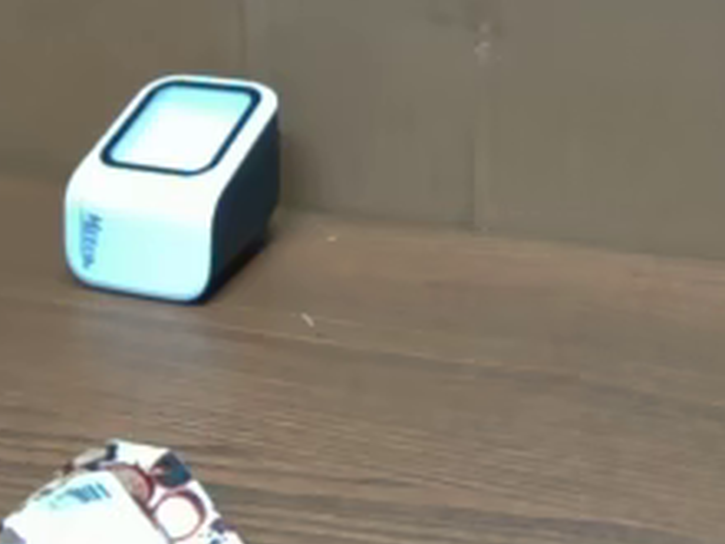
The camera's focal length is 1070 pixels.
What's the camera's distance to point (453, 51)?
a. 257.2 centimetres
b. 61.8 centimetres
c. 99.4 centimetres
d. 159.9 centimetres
b
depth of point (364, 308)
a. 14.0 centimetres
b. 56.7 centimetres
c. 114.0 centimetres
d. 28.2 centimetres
b
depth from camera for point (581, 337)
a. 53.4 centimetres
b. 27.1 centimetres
a
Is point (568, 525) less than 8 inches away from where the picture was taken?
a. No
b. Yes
a
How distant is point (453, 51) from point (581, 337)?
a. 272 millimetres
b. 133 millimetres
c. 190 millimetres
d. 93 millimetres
c
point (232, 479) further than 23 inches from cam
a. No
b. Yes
a
